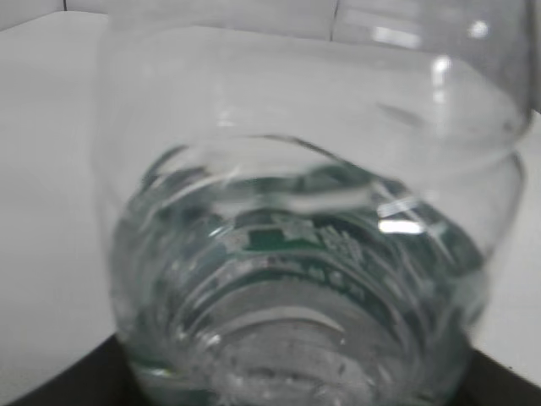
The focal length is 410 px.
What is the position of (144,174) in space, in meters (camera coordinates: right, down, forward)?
(-0.080, -0.009, 0.266)

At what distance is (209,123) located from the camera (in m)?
0.34

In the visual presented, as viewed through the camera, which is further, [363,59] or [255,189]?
[363,59]

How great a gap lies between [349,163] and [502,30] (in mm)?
500

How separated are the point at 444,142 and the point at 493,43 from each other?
387 mm

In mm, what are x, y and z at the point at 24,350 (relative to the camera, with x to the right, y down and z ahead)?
(-91, 60, 155)

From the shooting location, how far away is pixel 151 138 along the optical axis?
1.020 ft

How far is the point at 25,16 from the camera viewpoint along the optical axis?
21.05 inches

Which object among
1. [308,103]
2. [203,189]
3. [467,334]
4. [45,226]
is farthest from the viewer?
[308,103]

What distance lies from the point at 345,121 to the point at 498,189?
139mm

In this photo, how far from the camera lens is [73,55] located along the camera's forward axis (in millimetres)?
440

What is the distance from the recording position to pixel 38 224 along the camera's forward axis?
21.3 centimetres

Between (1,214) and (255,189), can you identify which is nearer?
(1,214)

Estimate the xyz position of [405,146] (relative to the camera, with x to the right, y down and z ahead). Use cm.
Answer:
(11.1, -3.4, 34.4)

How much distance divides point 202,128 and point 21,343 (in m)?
0.21

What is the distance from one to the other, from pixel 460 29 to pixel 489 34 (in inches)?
1.73

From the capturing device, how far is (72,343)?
0.16m

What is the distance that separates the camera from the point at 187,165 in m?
0.28

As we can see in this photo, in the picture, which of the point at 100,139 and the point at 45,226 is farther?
the point at 100,139

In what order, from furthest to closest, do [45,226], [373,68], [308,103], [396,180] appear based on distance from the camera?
[373,68]
[308,103]
[396,180]
[45,226]

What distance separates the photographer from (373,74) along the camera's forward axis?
509mm

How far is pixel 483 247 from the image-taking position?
0.23 meters

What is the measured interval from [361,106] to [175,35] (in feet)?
0.98
